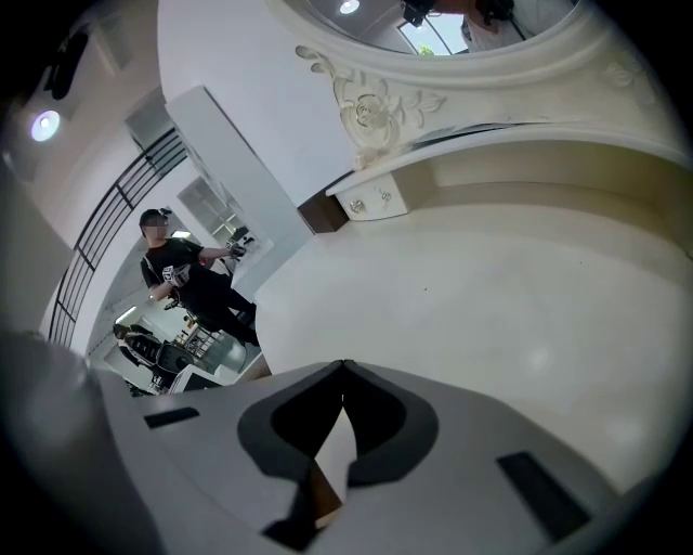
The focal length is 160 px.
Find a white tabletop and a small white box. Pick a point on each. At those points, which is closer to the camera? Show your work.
White tabletop: at (487, 313), depth ≈ 8.9 cm
Small white box: at (374, 198), depth ≈ 26.1 cm
Compare the depths: 8.9 < 26.1
Answer: white tabletop
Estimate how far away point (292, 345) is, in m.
0.179
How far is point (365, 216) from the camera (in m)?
0.309
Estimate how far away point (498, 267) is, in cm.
10.4
